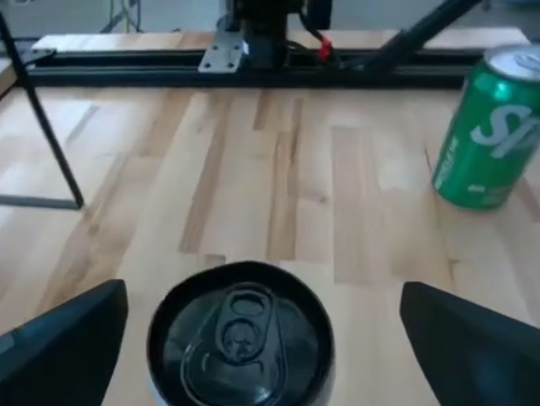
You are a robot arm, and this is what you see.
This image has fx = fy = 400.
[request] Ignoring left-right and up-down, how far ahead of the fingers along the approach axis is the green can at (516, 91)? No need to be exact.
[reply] Roughly 19 cm.
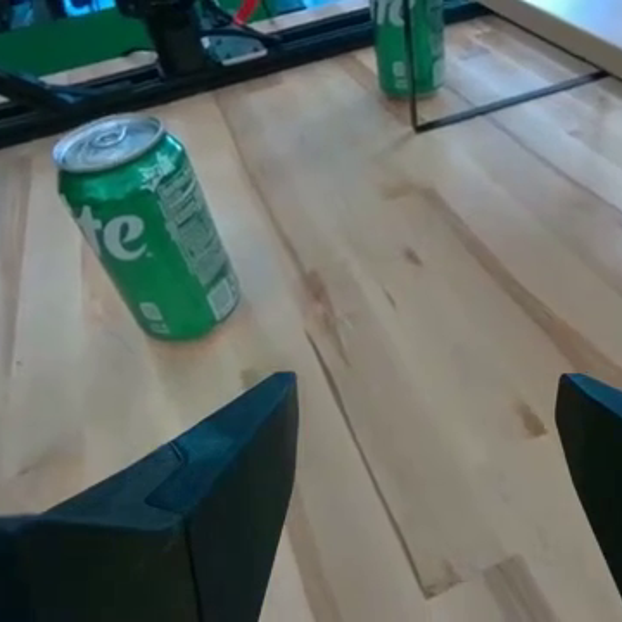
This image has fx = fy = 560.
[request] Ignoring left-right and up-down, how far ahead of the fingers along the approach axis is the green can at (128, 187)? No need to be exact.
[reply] Roughly 17 cm.
